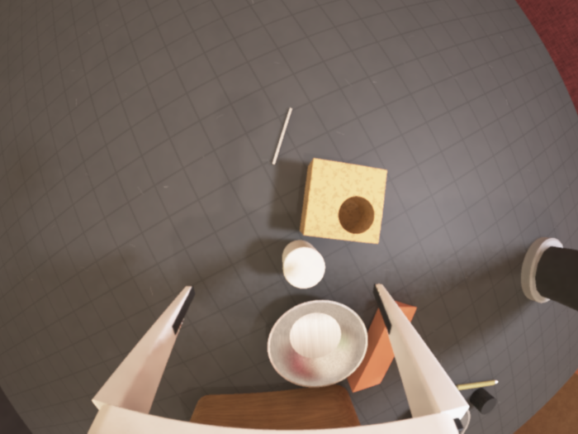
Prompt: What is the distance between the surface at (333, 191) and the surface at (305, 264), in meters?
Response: 0.064

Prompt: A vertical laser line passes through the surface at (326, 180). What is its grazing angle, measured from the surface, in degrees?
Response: 90

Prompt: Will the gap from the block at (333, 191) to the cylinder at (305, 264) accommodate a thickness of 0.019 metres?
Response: No

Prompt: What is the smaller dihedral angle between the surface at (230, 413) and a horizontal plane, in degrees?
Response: 90

